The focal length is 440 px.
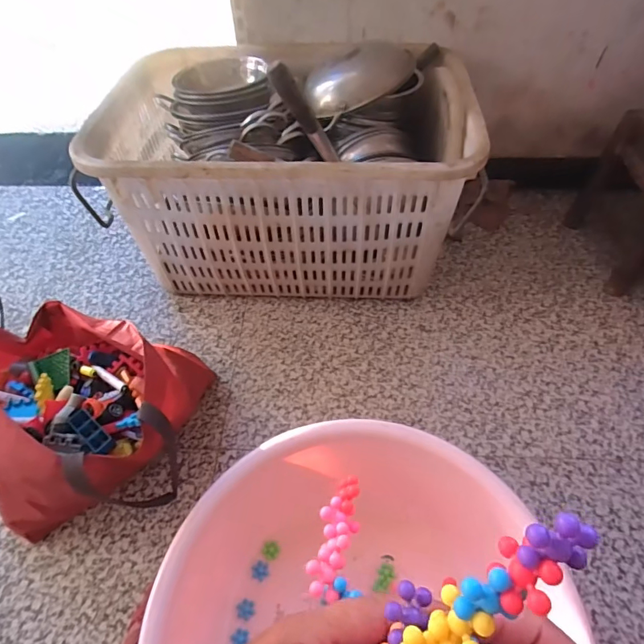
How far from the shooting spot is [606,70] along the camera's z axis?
1.022 meters

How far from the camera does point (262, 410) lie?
83.1 centimetres

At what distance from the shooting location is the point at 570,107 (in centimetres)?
109.3

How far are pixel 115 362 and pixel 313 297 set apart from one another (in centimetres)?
46.2

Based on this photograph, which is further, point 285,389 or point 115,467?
point 285,389

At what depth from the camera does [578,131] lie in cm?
112.6

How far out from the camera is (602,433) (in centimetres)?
78.9

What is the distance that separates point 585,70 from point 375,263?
0.723m

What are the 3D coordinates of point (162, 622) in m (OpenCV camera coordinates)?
(-0.182, 0.342, 0.497)

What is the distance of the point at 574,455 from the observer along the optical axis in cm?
76.5

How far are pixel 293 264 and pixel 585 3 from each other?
845 mm

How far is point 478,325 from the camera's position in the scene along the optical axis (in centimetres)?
94.6

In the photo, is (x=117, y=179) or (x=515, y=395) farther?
(x=515, y=395)

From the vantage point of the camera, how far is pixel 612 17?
94.8 cm

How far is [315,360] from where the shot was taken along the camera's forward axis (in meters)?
0.898

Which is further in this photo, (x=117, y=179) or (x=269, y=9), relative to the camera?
(x=269, y=9)

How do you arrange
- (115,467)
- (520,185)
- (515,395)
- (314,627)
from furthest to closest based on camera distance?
1. (520,185)
2. (515,395)
3. (115,467)
4. (314,627)

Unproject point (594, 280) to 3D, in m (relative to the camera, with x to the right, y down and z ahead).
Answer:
(0.642, -0.097, 1.024)

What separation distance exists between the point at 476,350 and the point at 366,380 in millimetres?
242

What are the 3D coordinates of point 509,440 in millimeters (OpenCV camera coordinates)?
(338, 213, 785)

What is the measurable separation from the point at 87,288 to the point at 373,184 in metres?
0.735

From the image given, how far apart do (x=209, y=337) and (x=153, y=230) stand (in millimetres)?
247

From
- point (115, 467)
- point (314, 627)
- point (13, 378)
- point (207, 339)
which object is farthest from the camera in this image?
point (207, 339)
